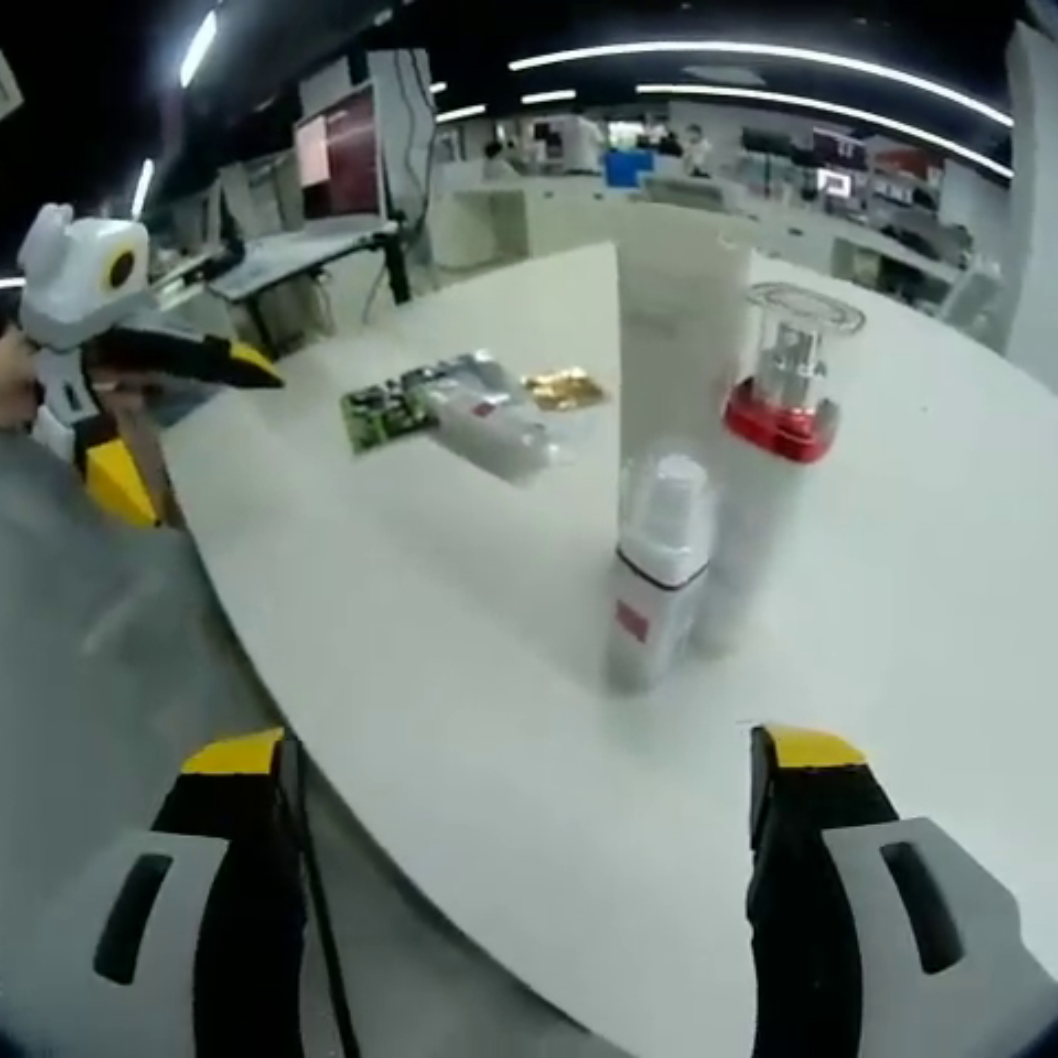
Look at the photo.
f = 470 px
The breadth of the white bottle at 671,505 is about 3 centimeters.
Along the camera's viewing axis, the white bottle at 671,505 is 14 centimeters out.
